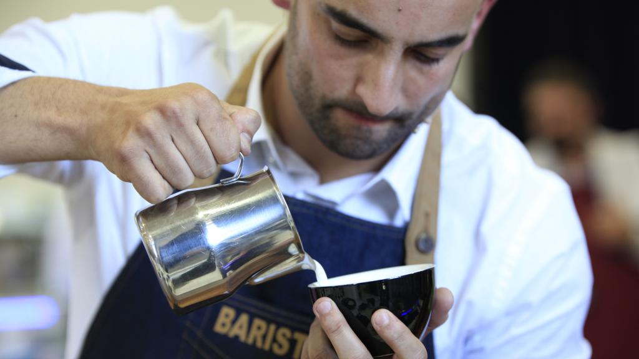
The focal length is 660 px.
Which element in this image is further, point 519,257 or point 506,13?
point 506,13

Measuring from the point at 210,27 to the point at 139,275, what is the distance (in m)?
0.56

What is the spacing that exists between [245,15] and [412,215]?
5.82 ft

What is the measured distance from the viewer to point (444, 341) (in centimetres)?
121

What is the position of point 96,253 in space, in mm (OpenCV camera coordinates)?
(-459, 152, 1353)

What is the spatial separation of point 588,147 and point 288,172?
2311mm

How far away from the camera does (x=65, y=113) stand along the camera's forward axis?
3.06 feet

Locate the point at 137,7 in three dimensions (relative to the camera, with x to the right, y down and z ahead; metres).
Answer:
(-0.74, -0.70, 2.66)

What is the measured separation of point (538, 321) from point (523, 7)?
2810 millimetres

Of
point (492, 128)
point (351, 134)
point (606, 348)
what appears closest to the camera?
point (351, 134)

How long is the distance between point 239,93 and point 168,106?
53cm

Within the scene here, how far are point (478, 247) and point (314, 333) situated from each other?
1.59 ft

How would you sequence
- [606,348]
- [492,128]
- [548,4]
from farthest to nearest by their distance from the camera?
[548,4] > [606,348] > [492,128]

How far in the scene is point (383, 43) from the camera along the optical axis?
100 centimetres

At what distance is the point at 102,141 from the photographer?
0.87 metres

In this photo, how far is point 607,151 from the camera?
3.23 m

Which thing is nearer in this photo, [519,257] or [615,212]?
[519,257]

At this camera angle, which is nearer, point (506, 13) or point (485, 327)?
point (485, 327)

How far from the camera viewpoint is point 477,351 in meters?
1.24

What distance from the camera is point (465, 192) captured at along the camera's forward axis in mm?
1308

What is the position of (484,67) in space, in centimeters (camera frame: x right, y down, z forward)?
(93, -63, 369)

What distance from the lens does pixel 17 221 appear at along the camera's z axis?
2.50 meters

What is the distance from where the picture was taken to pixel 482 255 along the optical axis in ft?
4.09
